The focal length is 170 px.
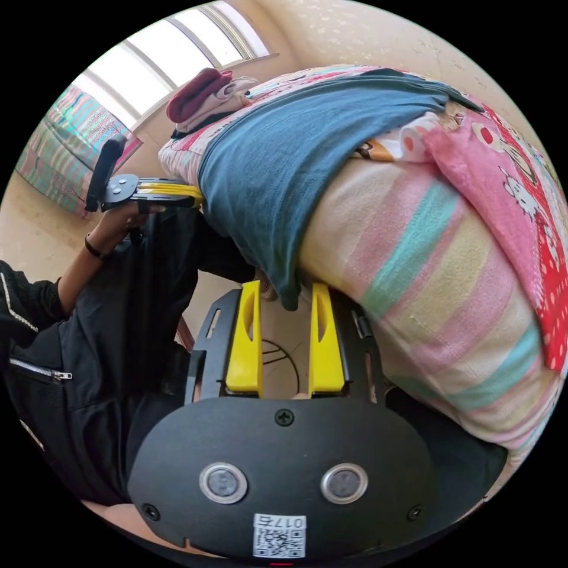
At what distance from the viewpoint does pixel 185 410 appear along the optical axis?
4.4 centimetres

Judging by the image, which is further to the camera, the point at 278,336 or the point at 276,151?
the point at 278,336

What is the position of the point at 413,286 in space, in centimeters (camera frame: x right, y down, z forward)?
(8.1, -0.3, 8.5)

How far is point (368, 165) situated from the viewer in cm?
9.1

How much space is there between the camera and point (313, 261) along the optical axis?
0.141 meters

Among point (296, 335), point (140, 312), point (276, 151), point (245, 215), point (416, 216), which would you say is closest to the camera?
point (416, 216)

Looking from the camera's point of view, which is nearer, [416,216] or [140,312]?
[416,216]

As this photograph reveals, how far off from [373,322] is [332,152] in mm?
139

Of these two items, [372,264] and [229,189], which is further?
[229,189]

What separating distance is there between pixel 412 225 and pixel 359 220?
35mm

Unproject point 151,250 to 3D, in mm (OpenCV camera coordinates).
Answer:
(-284, -84, 280)

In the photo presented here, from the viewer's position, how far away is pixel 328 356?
71 millimetres

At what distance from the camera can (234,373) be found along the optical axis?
0.209ft

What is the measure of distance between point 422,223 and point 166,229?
0.443 metres

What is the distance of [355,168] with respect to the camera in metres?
0.096

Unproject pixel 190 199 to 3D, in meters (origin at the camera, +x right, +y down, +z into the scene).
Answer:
(-0.162, -0.156, 0.233)

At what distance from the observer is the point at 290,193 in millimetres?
122

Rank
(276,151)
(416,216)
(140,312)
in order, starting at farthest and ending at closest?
(140,312)
(276,151)
(416,216)

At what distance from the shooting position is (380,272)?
3.88 inches

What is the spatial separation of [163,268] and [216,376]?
35.3cm

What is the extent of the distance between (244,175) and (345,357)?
0.190 m

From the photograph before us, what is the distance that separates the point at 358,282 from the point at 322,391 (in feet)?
0.265

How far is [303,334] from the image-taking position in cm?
79.8
